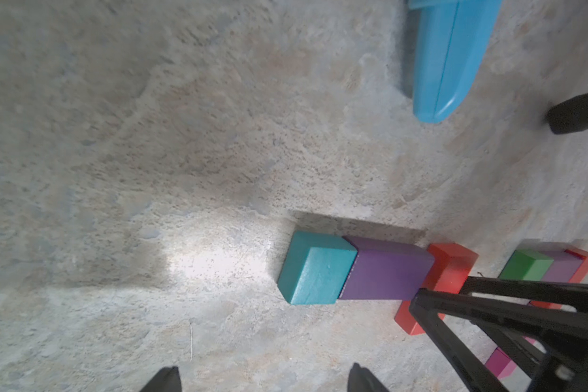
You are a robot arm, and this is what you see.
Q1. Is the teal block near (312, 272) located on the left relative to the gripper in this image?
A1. Nope.

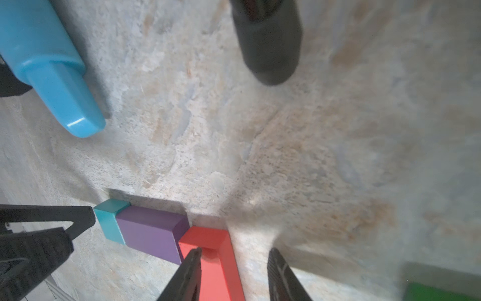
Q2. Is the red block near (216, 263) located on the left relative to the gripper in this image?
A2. Yep.

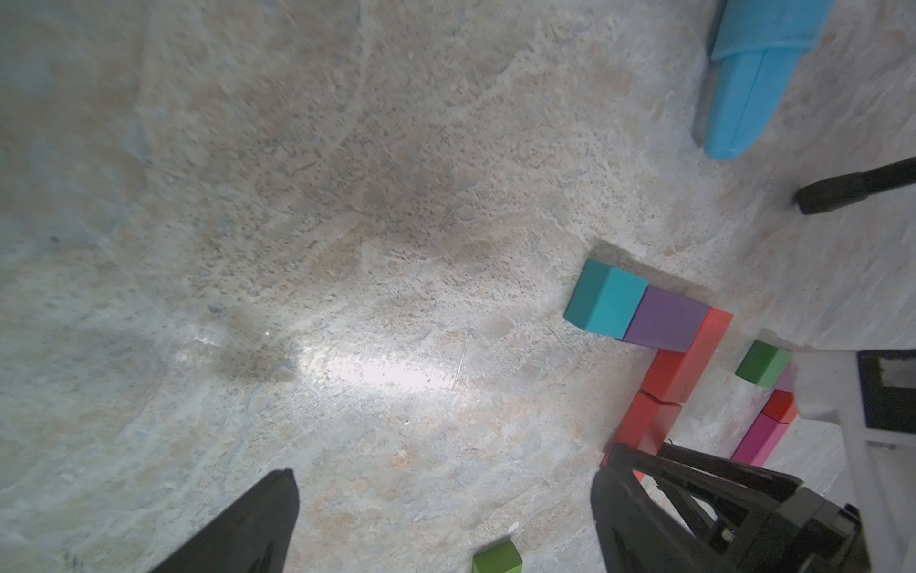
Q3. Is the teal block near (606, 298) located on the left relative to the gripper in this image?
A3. Nope.

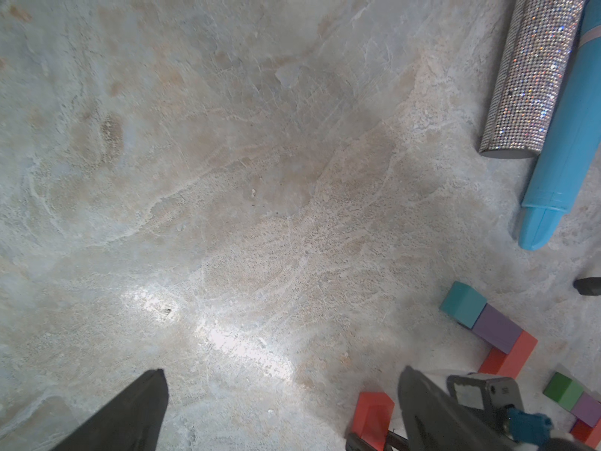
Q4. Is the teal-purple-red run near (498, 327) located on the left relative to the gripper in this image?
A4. Nope.

